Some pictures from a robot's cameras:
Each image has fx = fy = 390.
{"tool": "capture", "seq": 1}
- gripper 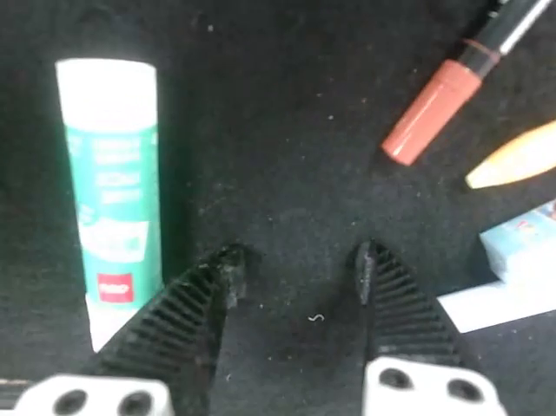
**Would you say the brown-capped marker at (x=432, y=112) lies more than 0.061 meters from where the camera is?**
yes

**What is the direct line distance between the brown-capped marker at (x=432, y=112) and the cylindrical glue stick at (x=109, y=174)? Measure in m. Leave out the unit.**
0.078

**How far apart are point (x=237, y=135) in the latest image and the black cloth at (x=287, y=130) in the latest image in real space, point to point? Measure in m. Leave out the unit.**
0.013

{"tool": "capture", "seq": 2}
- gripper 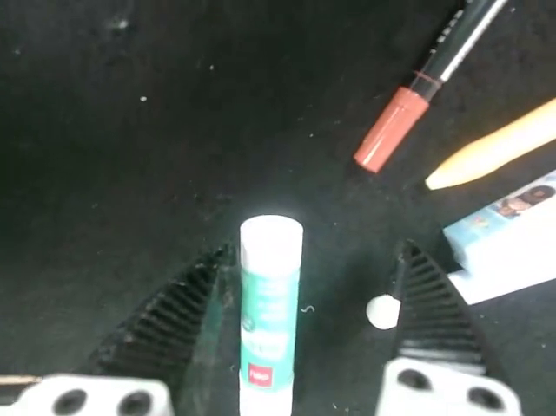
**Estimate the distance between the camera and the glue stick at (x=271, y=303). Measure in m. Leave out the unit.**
0.125

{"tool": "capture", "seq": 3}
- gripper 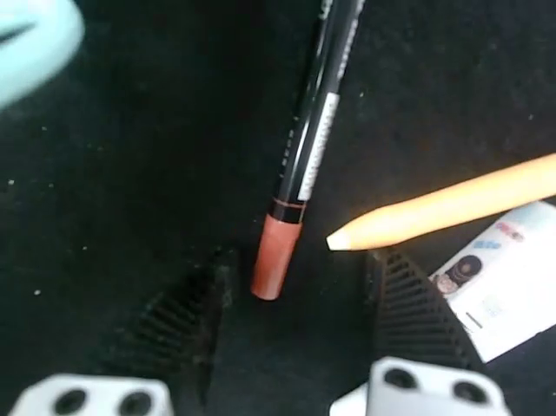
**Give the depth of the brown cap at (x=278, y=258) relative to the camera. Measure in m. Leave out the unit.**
0.114

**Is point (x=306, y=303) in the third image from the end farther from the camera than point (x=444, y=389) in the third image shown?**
yes

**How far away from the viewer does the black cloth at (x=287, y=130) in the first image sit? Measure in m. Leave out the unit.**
0.103

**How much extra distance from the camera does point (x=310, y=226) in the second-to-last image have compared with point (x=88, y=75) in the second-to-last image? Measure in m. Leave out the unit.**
0.022

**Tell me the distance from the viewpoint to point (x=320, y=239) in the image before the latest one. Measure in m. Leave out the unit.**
0.139

